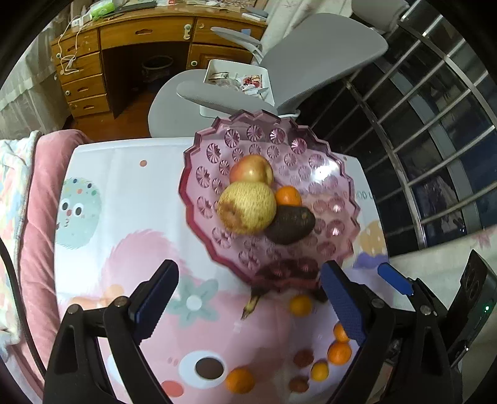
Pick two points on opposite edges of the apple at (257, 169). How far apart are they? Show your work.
Actual size ≈ 5.8 cm
Edge pixels: (231, 168), (272, 170)
Size in the image = √((272 − 231)² + (170 − 168)²) = 41 px
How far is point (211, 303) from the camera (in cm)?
23.1
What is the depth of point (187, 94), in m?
0.313
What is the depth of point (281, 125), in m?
0.301
